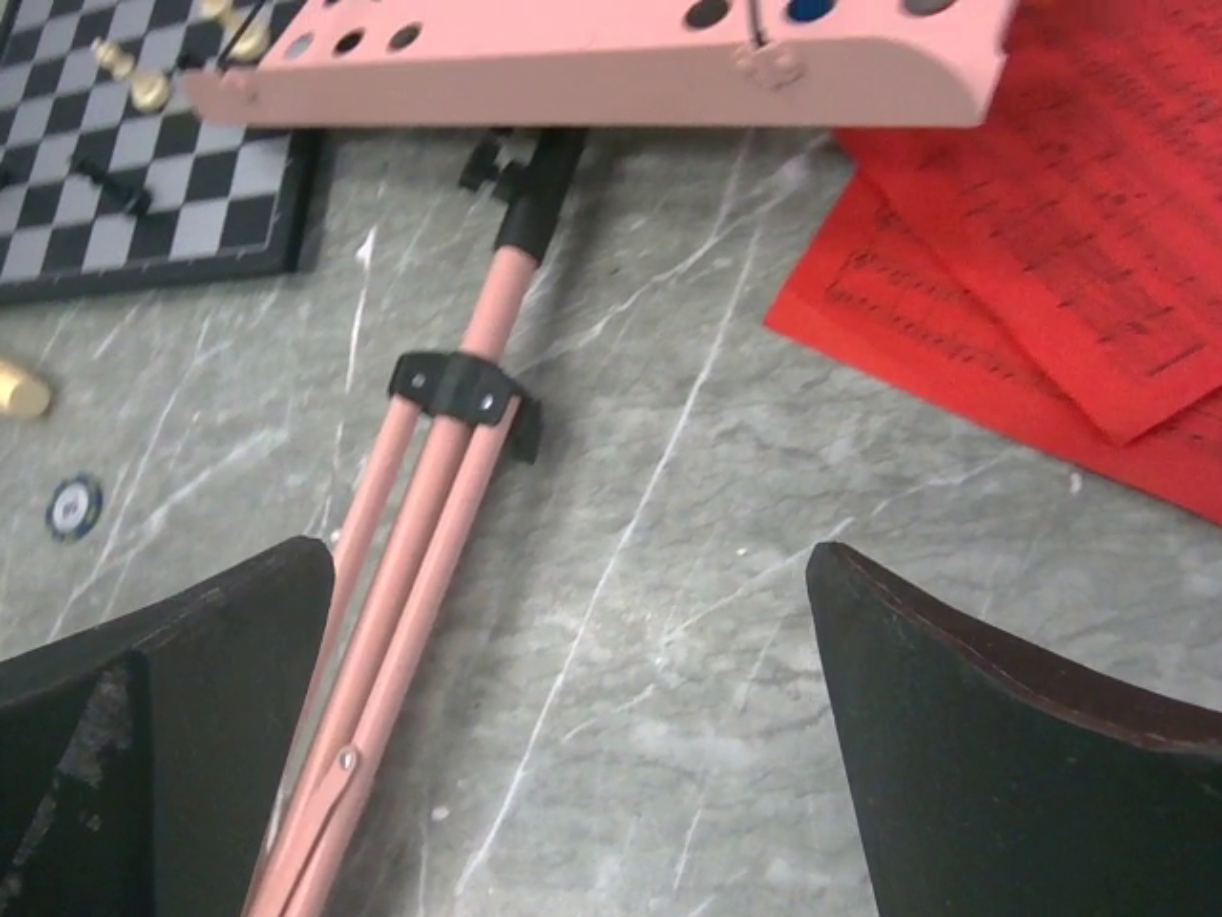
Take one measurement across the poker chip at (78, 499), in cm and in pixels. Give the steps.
True size ≈ 3.8 cm
Edges: (63, 539), (87, 477)
Size in pixels = √((87 − 63)² + (539 − 477)²) = 66 px
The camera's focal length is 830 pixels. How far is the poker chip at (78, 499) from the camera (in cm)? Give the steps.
Depth = focal length × true size / size in pixels = 830 × 3.8 / 66 = 47.8 cm
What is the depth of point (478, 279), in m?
0.43
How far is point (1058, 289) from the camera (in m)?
0.33
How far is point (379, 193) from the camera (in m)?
0.47
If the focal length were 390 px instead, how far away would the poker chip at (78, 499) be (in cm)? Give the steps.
Depth = focal length × true size / size in pixels = 390 × 3.8 / 66 = 22.5 cm
